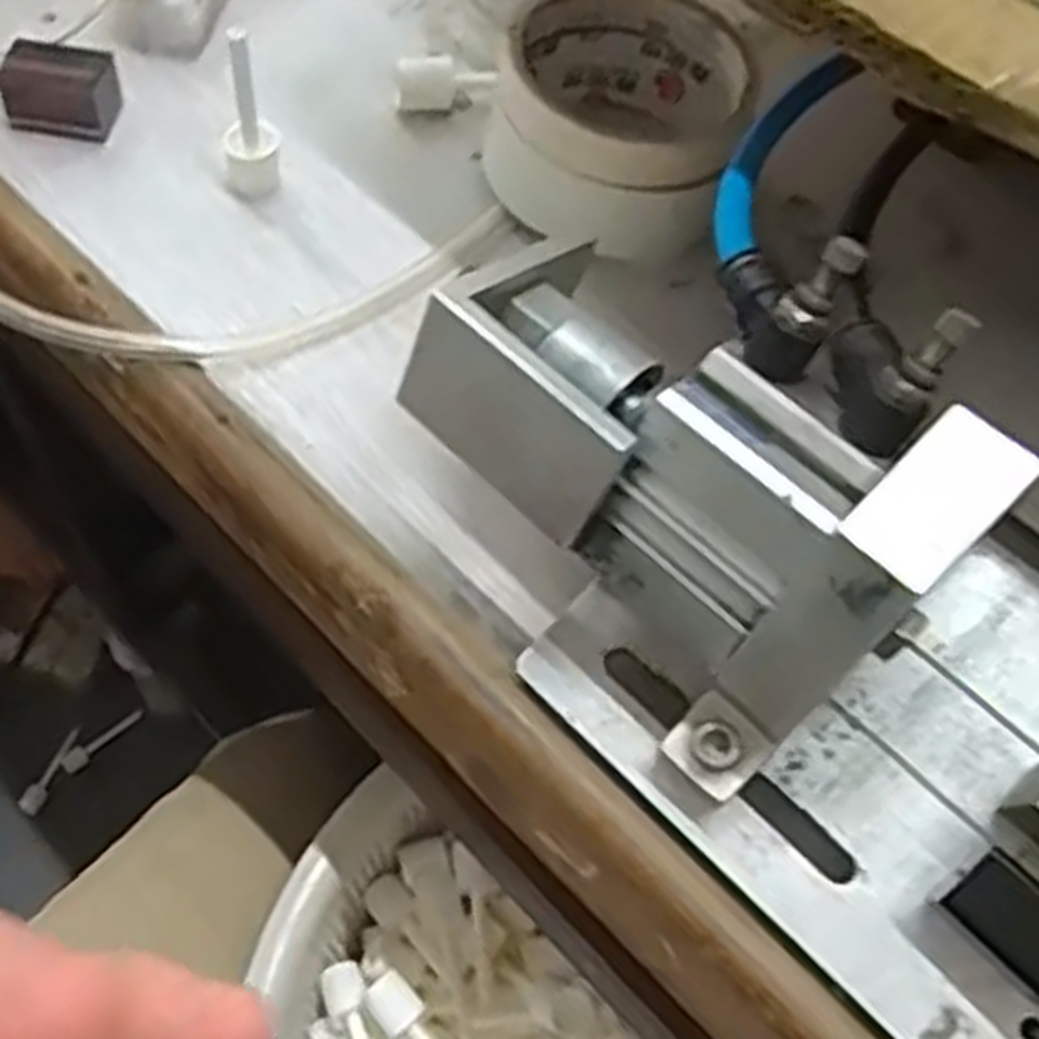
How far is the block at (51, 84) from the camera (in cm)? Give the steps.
Endpoints: (0, 80), (122, 101)
Real size: about 4.7 cm
Size in the image = sqrt((122 - 0)^2 + (101 - 80)^2) = 124 px
Focal length: about 1150 px
Distance from the camera = focal length * real size / size in the image = 1150 * 4.7 / 124 = 43.6 cm
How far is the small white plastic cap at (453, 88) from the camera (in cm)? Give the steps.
Endpoints: (396, 84), (498, 81)
Real size: about 3.8 cm
Size in the image = sqrt((498 - 396)^2 + (84 - 81)^2) = 102 px
Distance from the camera = focal length * real size / size in the image = 1150 * 3.8 / 102 = 42.8 cm
